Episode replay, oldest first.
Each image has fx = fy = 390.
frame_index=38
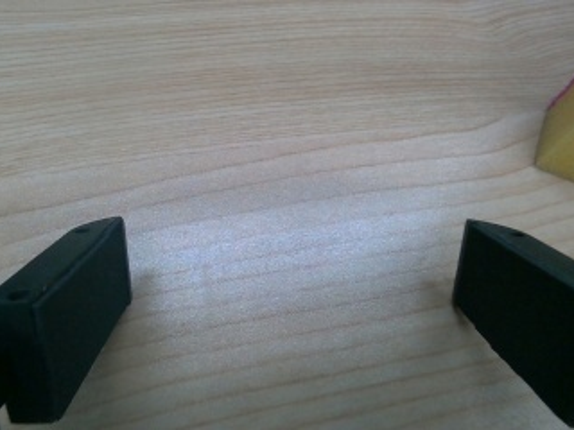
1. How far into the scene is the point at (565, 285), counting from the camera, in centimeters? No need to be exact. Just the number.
7
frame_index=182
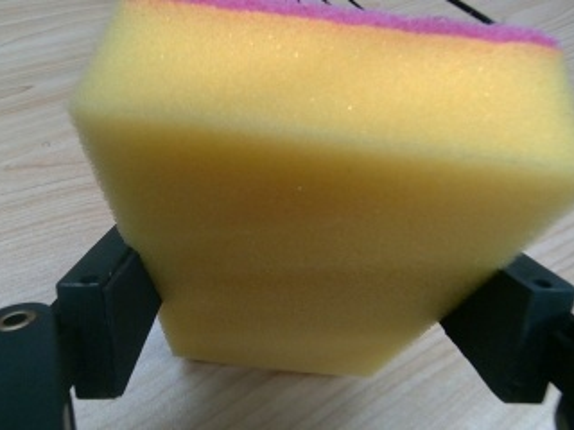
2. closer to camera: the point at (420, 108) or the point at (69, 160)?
point at (420, 108)
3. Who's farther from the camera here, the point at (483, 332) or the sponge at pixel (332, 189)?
point at (483, 332)
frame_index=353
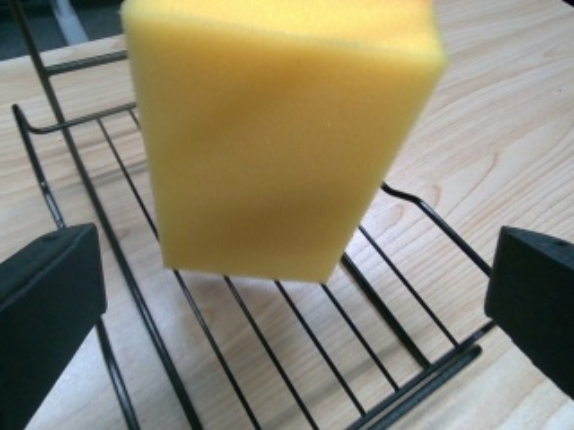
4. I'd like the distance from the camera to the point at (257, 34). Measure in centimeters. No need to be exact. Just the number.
8
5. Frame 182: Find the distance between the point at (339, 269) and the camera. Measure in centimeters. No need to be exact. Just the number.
7
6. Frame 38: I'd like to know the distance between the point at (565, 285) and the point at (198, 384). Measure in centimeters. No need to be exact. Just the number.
8
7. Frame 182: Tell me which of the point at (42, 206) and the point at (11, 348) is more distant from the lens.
point at (42, 206)
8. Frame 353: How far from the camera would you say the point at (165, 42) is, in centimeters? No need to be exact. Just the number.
8
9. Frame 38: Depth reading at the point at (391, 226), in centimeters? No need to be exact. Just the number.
12
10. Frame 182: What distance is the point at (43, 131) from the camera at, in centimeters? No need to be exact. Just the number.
19
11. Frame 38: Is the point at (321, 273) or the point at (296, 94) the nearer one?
point at (321, 273)
